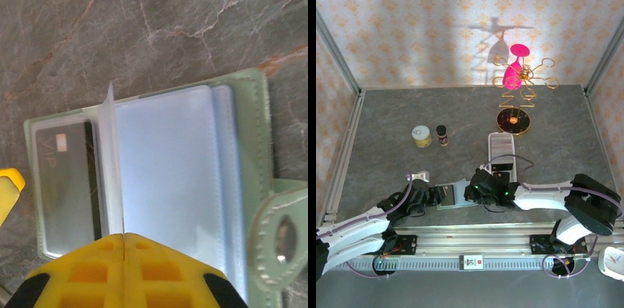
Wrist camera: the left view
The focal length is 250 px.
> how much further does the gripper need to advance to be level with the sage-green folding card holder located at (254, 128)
2.1 cm
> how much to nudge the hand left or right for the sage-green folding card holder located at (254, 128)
right by 4.9 cm
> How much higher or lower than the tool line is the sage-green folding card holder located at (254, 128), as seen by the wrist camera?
up by 3.9 cm
